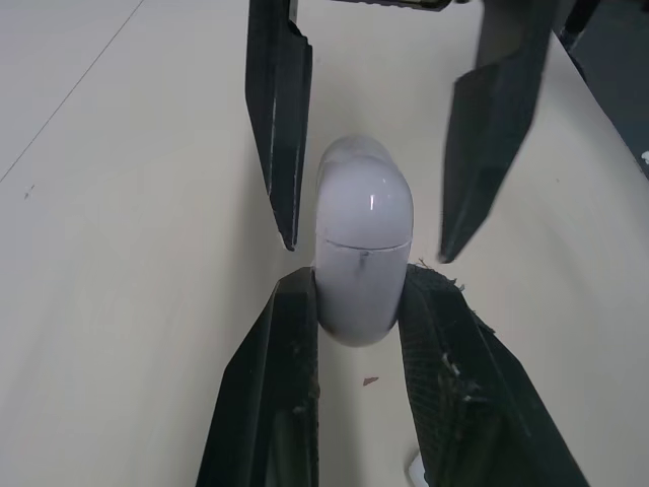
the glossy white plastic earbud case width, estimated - 1.8 centimeters.
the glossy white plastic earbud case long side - 4.5 centimeters.
